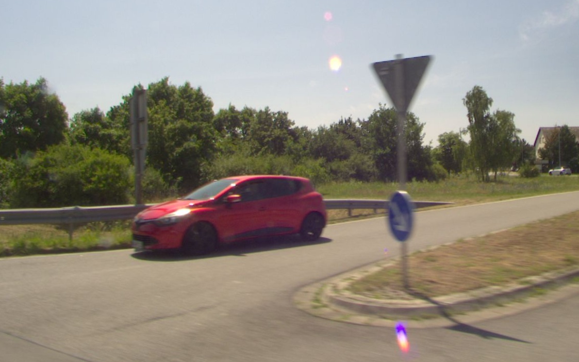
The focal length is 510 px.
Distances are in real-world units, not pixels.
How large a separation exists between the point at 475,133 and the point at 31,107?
4050 centimetres

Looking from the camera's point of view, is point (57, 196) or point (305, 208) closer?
point (305, 208)

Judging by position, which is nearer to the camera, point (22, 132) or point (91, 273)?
point (91, 273)

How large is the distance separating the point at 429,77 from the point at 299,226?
5.65 m

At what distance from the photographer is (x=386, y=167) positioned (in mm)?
56673

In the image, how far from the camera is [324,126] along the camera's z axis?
59594 millimetres

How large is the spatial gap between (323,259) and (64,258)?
4.86m

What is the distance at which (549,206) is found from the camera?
64.7 feet

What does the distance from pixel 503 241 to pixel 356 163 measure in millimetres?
44704

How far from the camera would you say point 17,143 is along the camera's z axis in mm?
38664

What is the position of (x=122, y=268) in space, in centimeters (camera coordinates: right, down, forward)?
(-256, 131, 843)

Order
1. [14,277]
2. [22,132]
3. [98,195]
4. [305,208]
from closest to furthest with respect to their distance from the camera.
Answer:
[14,277]
[305,208]
[98,195]
[22,132]

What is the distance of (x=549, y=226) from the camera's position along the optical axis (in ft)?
38.7

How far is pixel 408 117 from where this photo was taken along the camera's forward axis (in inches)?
2242

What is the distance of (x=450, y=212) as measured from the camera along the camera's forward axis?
17.2 m

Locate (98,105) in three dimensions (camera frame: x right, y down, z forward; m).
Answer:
(-17.02, -6.60, 48.68)

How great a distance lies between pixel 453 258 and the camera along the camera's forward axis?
304 inches

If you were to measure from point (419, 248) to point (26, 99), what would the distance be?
38009 mm

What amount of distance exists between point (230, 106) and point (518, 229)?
59.9 metres

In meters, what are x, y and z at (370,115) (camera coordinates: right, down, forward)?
(10.61, -8.22, 64.62)

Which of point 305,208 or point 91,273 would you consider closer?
point 91,273

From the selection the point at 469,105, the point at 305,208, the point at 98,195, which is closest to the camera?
the point at 305,208

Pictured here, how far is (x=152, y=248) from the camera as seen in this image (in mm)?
9365
